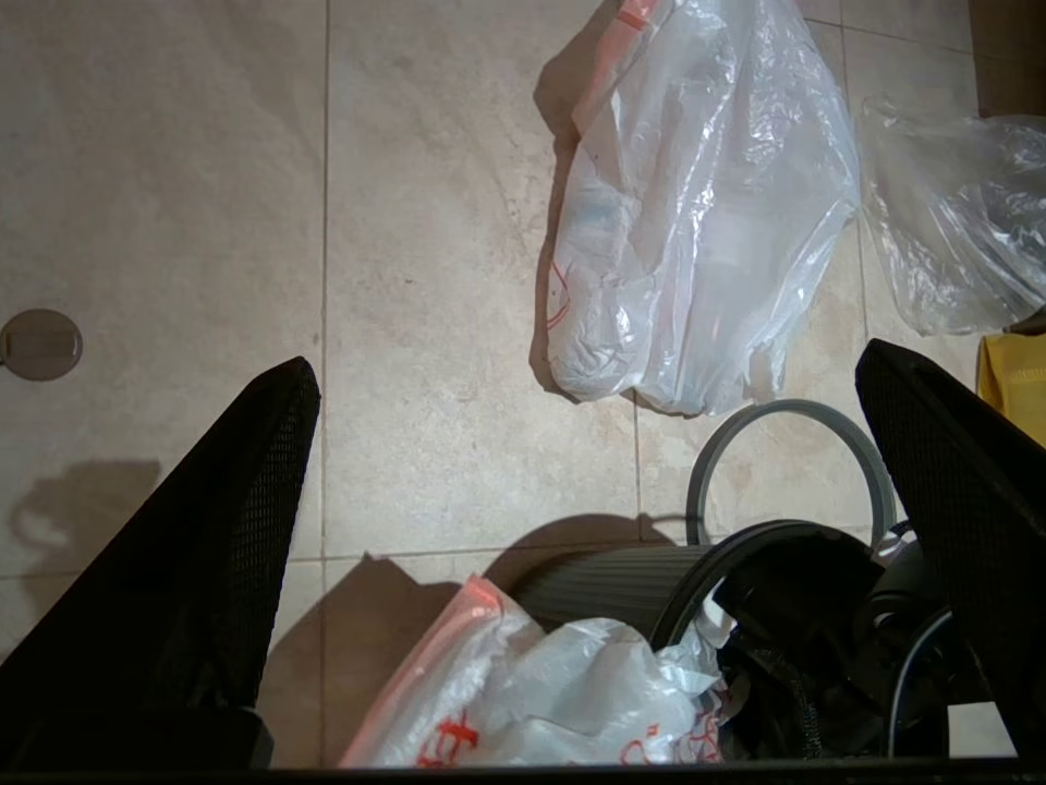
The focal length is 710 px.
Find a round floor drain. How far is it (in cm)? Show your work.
Pixel: (41, 341)
Edges: (40, 310), (40, 379)
Apparent span = 379 - 310 = 69 px
Real span ~ 5.7 cm
Distance from the camera = focal length * real span / apparent span = 710 * 5.7 / 69 = 58.7 cm
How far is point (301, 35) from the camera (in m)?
0.657
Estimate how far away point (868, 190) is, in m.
0.831
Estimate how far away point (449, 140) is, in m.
0.692
